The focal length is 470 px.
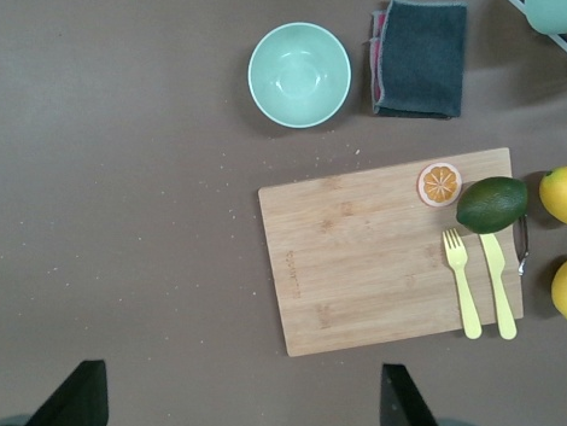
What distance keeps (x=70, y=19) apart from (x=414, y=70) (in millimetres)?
437

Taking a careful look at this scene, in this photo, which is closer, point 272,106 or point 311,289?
point 272,106

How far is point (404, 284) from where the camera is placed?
0.630 metres

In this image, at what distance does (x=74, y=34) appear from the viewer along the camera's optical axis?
1.911 feet

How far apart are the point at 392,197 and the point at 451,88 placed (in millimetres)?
154

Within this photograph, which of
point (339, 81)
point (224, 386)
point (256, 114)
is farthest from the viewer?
point (224, 386)

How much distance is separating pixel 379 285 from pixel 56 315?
451 mm

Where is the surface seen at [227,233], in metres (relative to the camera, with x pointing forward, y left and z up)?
(0.632, 0.076, -0.027)

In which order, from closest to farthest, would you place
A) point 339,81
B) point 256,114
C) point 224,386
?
1. point 339,81
2. point 256,114
3. point 224,386

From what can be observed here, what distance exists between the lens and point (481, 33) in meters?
0.586

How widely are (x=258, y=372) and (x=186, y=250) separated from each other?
20.4 cm

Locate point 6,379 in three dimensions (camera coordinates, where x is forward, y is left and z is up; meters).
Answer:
(0.669, 0.400, -0.241)

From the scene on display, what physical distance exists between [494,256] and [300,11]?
40.5 cm

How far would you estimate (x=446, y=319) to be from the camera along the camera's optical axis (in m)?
0.640

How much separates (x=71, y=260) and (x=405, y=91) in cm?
49.5

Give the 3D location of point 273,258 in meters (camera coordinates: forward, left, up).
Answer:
(0.625, 0.014, -0.061)

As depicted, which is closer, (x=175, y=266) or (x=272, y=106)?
(x=272, y=106)

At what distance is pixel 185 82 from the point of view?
595 millimetres

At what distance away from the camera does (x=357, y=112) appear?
1.980ft

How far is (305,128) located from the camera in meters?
0.607

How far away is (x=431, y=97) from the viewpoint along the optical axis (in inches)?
22.66

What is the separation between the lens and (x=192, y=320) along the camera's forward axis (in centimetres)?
65.4
